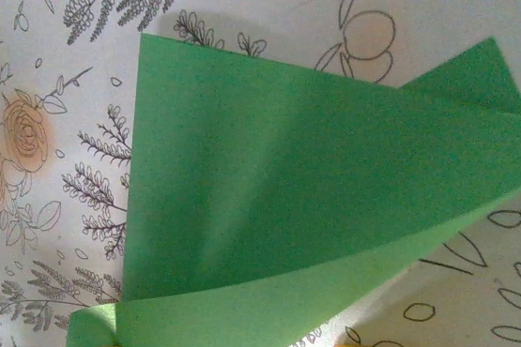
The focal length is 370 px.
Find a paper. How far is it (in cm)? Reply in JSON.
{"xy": [256, 223], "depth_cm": 9.0}
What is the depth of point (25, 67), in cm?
12.4
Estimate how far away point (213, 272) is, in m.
0.10
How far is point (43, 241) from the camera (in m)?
0.15
